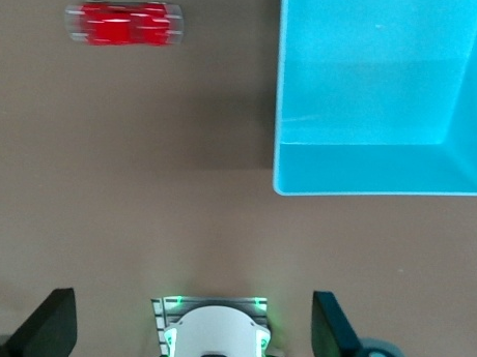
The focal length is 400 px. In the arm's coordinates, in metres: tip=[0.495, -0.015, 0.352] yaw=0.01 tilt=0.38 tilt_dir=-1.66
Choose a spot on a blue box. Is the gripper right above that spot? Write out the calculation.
Blue box: at (419, 6)
Spot straight below the gripper: (223, 64)
Offset right in the picture ≈ 0.215 m
Offset up in the picture ≈ 0.066 m
Picture right, in the arm's axes = (cos(yaw), sin(yaw)) = (cos(0.01), sin(0.01)) = (1.000, 0.010)
Picture up, in the arm's axes = (-sin(yaw), cos(yaw)) = (-0.010, 1.000)
Move = offset right * picture right + offset up * picture up = 0.215 * (1.000, 0.010) + 0.066 * (-0.010, 1.000) = (0.214, 0.068) m
Goal = tip + move = (0.495, -0.015) + (0.214, 0.068) = (0.709, 0.053) m
Distance to move = sqrt(0.214^2 + 0.068^2) = 0.225 m
Lined up (within 0.02 m)? 0.225 >= 0.02, so no
